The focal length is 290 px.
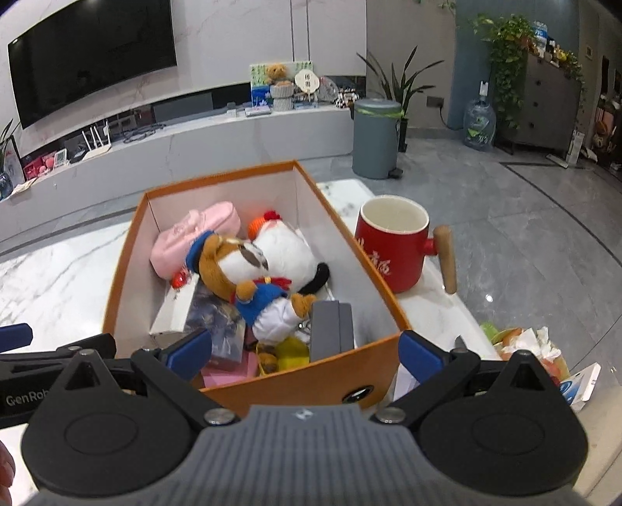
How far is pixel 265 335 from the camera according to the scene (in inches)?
9.51

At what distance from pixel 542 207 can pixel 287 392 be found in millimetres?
1875

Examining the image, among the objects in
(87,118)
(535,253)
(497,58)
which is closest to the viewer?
(535,253)

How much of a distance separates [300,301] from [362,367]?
7.7cm

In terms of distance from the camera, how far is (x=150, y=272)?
31.0 centimetres

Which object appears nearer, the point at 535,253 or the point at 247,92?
the point at 535,253

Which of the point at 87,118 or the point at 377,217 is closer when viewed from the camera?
the point at 377,217

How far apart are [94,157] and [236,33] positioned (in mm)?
1126

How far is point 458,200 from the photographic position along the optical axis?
133.3cm

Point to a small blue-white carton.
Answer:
(583, 386)

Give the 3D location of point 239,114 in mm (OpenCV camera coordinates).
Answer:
(-406, -890, 1564)

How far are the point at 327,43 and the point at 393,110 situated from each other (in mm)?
743

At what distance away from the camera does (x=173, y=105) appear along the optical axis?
5.018 feet

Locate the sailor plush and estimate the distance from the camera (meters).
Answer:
(252,275), 0.250 meters

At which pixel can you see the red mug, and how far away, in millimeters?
(397, 250), 304 millimeters

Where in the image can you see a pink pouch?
[191, 236]

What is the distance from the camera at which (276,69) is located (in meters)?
1.467

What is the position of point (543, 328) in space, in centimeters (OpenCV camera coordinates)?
(48.1, 13.4, 43.6)

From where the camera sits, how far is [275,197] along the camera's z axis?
411 mm

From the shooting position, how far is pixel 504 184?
1.498 metres

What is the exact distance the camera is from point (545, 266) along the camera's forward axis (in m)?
0.954
